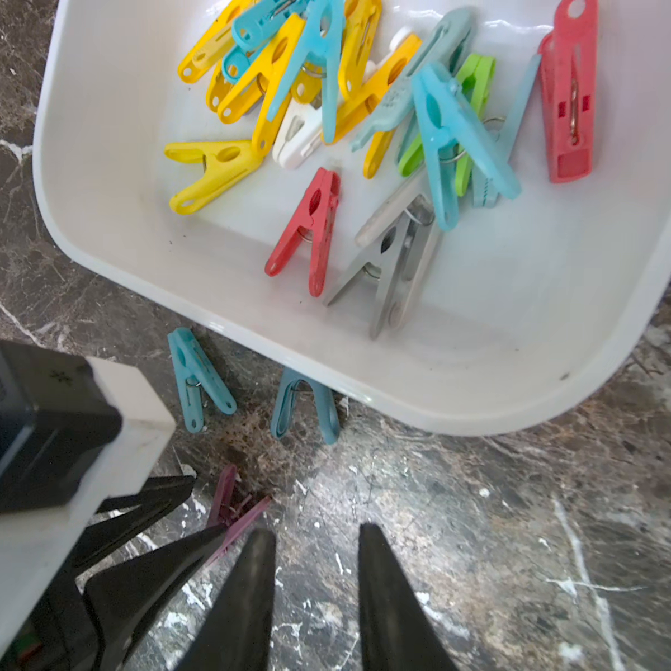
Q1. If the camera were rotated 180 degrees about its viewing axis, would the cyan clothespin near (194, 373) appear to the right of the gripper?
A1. yes

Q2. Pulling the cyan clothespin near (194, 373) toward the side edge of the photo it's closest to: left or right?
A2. left

